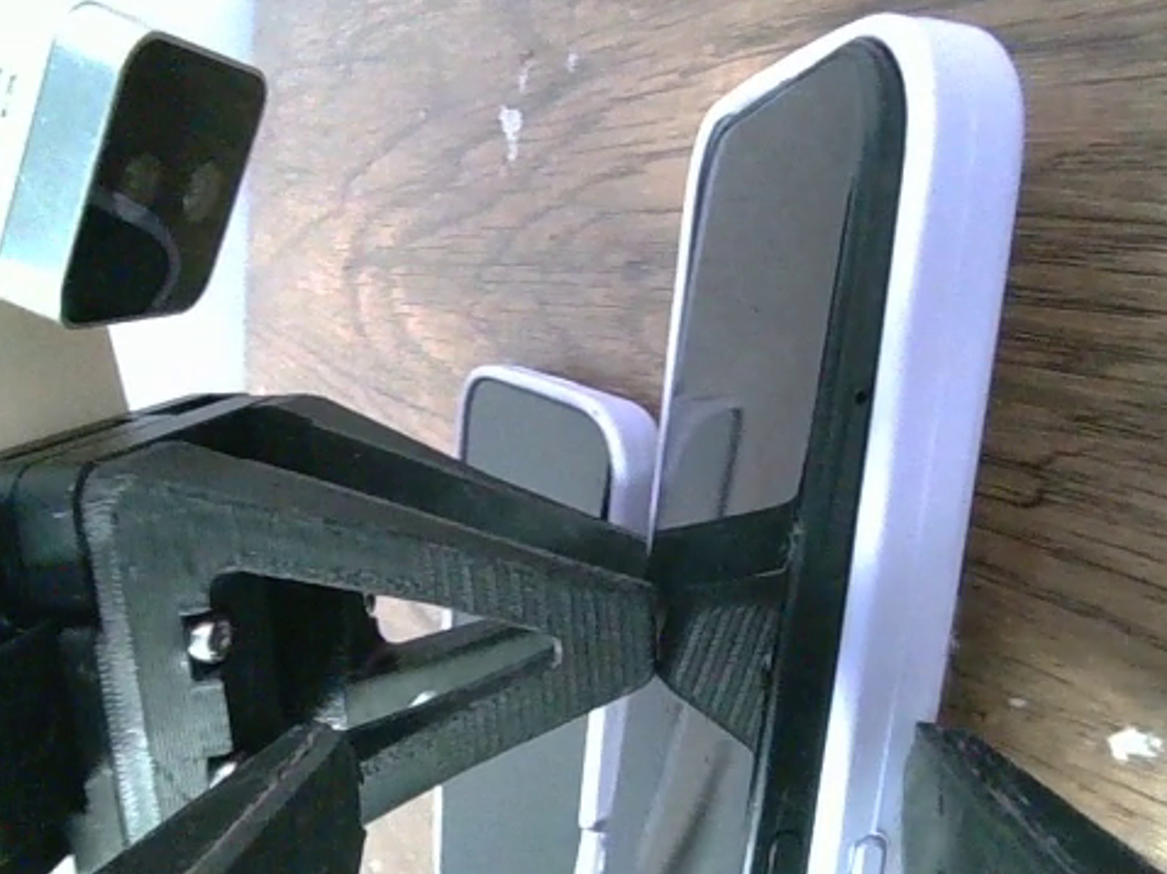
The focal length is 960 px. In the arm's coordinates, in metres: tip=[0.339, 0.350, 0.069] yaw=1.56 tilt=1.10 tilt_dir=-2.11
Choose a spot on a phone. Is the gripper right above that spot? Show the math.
Phone: at (518, 823)
Spot straight below the gripper: (790, 752)
Offset right in the image ≈ -0.117 m
Offset up in the image ≈ -0.049 m
Image right, in the arm's axes = (cos(yaw), sin(yaw)) = (cos(1.56), sin(1.56)) = (0.011, 1.000)
Image up, in the arm's axes = (-sin(yaw), cos(yaw)) = (-1.000, 0.011)
Move = offset right × image right + offset up × image up = -0.117 × (0.011, 1.000) + (-0.049) × (-1.000, 0.011) = (0.048, -0.118) m
New position = tip + move = (0.339, 0.350) + (0.048, -0.118) = (0.387, 0.232) m
Distance to move = √(0.048² + (-0.118)²) = 0.127 m
Lined up (within 0.02 m)? 0.127 ≥ 0.02, so no
